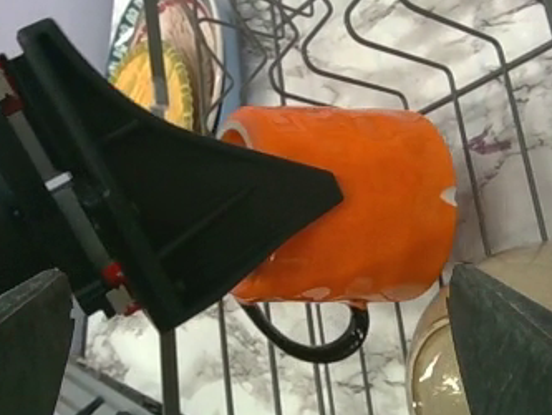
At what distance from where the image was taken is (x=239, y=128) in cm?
25.7

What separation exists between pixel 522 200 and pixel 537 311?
8.39 inches

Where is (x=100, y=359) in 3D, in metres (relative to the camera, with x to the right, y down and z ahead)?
(-0.188, 0.163, 0.702)

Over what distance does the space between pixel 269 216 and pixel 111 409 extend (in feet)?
1.640

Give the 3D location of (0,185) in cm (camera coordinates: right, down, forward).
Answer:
(-9.1, -0.7, 21.5)

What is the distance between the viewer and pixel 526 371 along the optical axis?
9.9 cm

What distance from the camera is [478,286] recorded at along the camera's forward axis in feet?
0.417

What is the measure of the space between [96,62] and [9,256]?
64.1 cm

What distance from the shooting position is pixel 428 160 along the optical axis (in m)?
0.269

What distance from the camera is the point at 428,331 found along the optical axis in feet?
0.795

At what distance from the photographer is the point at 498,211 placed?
321mm

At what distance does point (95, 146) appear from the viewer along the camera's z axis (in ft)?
0.621

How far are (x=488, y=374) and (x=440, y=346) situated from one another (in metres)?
0.124

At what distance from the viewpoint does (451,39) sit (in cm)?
35.3

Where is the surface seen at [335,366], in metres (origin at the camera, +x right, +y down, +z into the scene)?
(0.037, 0.098, 0.406)

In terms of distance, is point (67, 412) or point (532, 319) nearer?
point (532, 319)

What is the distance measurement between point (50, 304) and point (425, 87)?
0.280 metres

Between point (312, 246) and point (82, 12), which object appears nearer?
point (312, 246)

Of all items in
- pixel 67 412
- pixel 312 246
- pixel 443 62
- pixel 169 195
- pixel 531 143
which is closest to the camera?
pixel 169 195

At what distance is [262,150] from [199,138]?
0.039 metres

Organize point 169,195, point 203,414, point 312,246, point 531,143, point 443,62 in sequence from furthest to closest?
point 203,414
point 443,62
point 531,143
point 312,246
point 169,195

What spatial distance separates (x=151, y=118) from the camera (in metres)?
0.201

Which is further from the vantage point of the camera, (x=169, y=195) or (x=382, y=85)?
(x=382, y=85)
